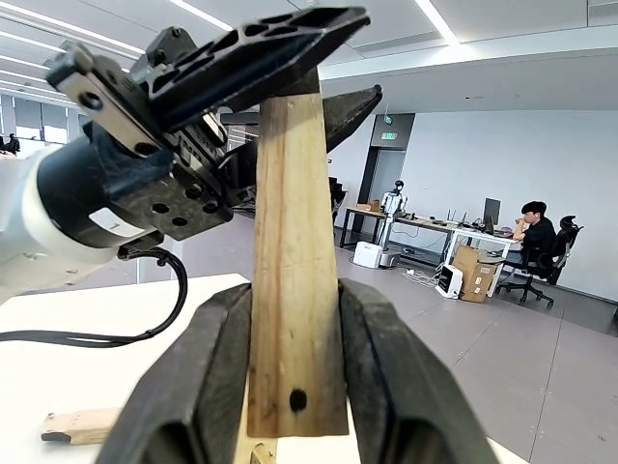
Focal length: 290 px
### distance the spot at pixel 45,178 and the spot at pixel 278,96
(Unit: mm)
126 mm

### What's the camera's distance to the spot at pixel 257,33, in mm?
103 mm

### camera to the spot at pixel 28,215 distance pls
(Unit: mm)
146 mm

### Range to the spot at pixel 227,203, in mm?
159 mm

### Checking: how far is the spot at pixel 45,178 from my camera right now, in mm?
146 mm

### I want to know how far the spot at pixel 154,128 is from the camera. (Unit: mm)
112 mm

